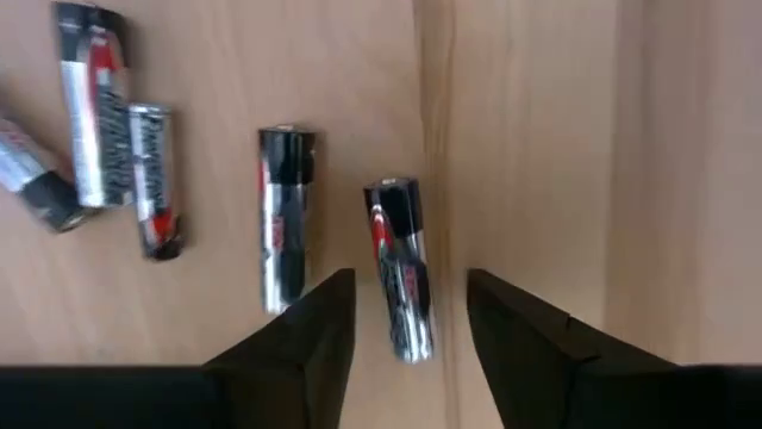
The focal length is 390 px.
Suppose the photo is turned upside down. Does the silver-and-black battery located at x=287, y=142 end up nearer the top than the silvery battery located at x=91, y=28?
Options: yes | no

yes

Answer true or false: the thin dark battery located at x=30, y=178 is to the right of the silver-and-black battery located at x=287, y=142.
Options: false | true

false

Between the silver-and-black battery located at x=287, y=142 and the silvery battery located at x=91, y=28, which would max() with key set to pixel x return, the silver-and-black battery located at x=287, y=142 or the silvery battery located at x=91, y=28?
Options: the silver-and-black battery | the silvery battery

the silver-and-black battery

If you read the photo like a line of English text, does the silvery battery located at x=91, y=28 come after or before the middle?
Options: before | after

before

